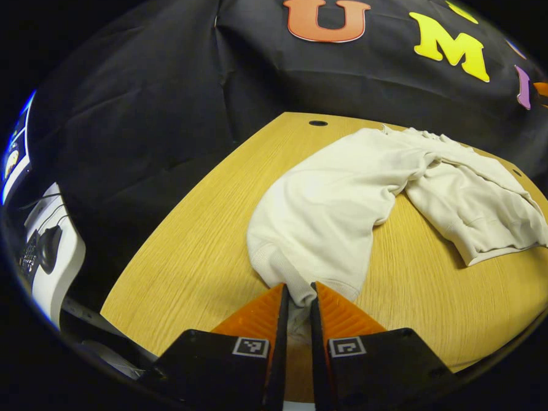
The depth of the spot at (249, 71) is 54.2 centimeters.
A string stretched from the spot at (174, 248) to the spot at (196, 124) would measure 56.6 centimeters.
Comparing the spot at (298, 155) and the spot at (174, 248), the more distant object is the spot at (298, 155).
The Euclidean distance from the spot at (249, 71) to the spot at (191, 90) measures 21.5 centimeters.
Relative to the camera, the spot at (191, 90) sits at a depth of 50.4 centimeters.
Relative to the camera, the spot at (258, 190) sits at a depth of 24.9 centimeters.
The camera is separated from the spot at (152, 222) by 62.1 centimeters.
